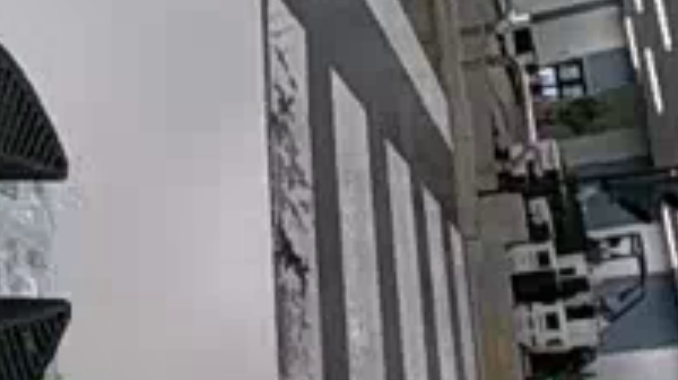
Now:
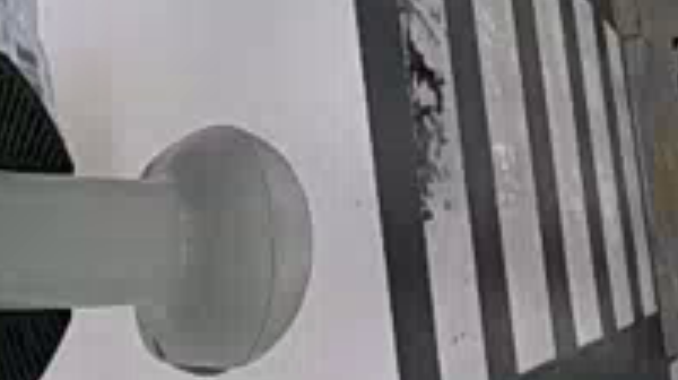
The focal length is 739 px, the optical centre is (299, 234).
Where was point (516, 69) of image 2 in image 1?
[373, 261]
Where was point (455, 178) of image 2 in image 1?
[314, 361]
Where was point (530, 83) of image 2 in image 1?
[385, 274]
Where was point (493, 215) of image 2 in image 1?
out of view
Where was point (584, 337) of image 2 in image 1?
out of view
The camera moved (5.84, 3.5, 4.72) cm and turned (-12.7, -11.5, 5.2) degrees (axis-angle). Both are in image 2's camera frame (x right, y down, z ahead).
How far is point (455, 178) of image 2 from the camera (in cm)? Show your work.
Match in image 1: (314, 361)
Lens distortion: small
Corrected for the turn = (314, 361) rotated by (12.7, 11.5, -5.2) degrees = (468, 188)
Parallax in x = 468 - 455 = 13 px
Pixels from centre = 468 - 299 = 169 px
Depth = (focal length * move right - pixels from centre * move ahead) / parallax = (739 * 5.84 - 169 * 4.72) / 13 = (4315.76 - 797.68) / 13 = 3518.08 / 13 = 270.6 cm
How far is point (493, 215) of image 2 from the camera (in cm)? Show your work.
Match in image 1: out of view, so can't triangulate
Estimated depth ~ 299.9 cm
